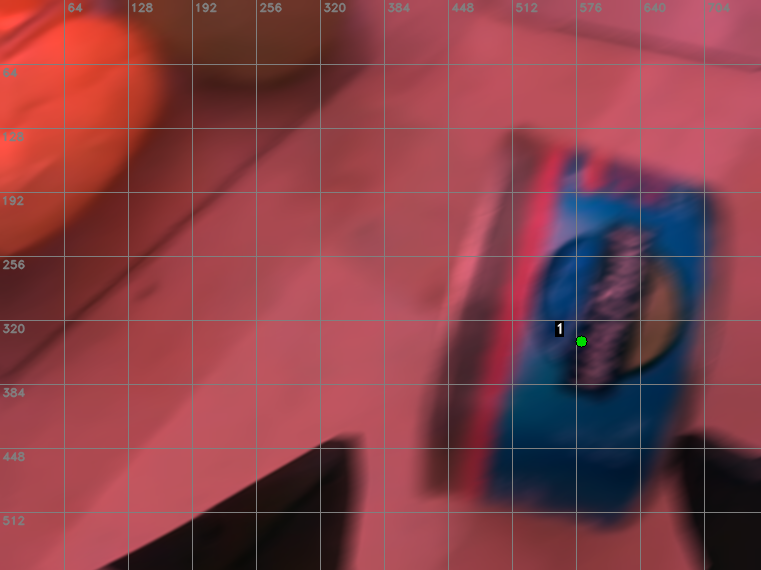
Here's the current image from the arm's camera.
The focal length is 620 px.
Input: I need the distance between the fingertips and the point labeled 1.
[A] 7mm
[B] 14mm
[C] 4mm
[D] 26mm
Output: D
